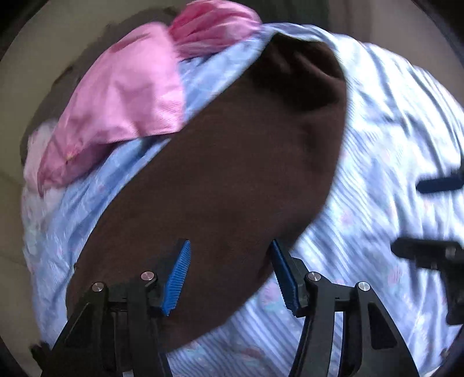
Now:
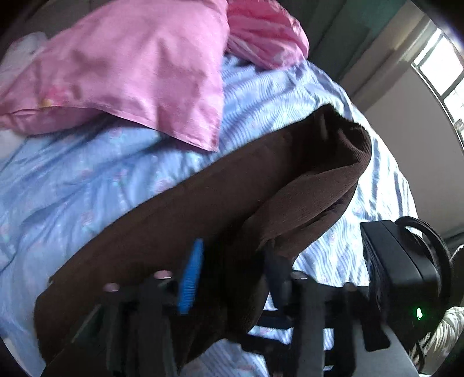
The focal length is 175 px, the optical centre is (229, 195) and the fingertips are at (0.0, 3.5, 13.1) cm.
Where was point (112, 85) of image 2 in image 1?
[98, 125]
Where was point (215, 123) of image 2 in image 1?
[179, 110]
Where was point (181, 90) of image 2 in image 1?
[142, 102]
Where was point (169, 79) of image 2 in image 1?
[132, 100]
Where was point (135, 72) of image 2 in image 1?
[109, 109]
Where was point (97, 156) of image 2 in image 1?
[105, 172]
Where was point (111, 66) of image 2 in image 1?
[93, 115]
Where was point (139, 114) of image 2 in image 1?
[123, 133]
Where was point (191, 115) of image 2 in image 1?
[155, 114]
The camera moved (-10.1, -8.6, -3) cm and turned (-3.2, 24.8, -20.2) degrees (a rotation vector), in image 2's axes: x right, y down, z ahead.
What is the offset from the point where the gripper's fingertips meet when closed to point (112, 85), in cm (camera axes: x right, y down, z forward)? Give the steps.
Match in image 1: (98, 125)
Lens distortion: too large to triangulate
Depth ~ 14.1 cm
Right of the camera ~ -13.5 cm
Down from the camera ~ -12.8 cm
Offset = (right, down, depth) - fingertips = (-13.5, -12.8, 14.1) - (0.0, 3.5, 13.1) = (-13.5, -16.3, 1.0) cm
Is that point where the fingertips would close? no
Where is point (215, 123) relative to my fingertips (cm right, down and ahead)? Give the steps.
Match in image 1: (179, 110)
Lens distortion: noticeable, but triangulation still works here
With the camera's turn undone = (179, 110) rotated by (3.2, -24.8, 20.2) degrees = (125, 47)
Shift in x = 125 - 215 = -90 px
Pixels from centre = 125 - 229 = -104 px
Depth = (focal length * move right - pixels from centre * move ahead) / shift = (175 * (-10.1) - (-104) * (-3)) / (-90) = (-1767.5 - 312) / (-90) = -2079.5 / (-90) = 23.1 cm
Right of the camera ~ -1.9 cm
Down from the camera ~ -10.1 cm
Offset = (right, down, depth) - fingertips = (-1.9, -10.1, 23.1) - (0.0, 3.5, 13.1) = (-1.9, -13.6, 10.0) cm
Is that point where the fingertips would close? no
